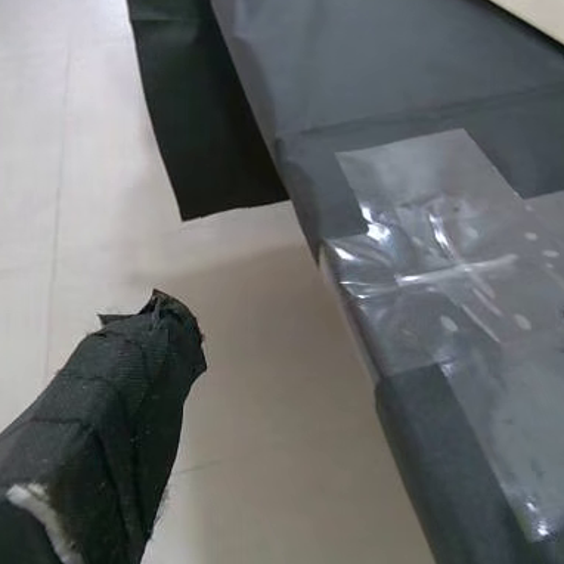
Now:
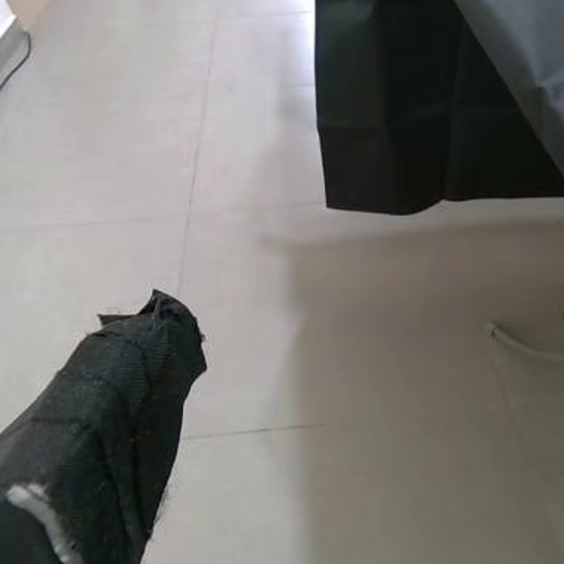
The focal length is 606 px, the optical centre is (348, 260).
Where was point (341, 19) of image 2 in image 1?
[168, 43]
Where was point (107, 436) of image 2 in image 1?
on the gripper
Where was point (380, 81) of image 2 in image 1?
[222, 106]
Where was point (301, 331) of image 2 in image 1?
hidden
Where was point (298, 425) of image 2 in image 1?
[189, 471]
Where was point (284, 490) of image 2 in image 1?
[178, 544]
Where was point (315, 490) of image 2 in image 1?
[211, 538]
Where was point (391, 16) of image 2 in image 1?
[221, 39]
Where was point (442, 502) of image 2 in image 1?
[342, 525]
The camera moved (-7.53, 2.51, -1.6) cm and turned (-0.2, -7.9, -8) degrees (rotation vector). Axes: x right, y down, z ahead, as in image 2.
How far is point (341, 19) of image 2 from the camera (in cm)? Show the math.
Same point in image 1: (168, 43)
Lens distortion: small
With the camera's turn undone = (168, 43) rotated by (0.2, 7.9, 8) degrees = (286, 30)
Parallax in x = 286 − 341 = -55 px
Pixels from centre = 286 − 348 = -62 px
Depth = (focal length × move right − pixels from centre × move ahead) / parallax = (606 × (-7.53) − (-62) × (-1.6)) / (-55) = (-4563.18 − 99.2) / (-55) = -4662.38 / (-55) = 84.8 cm
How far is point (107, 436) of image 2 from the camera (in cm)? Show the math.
Same point in image 1: it moves with the camera, so can't triangulate
Depth by eye ≈ 6.9 cm
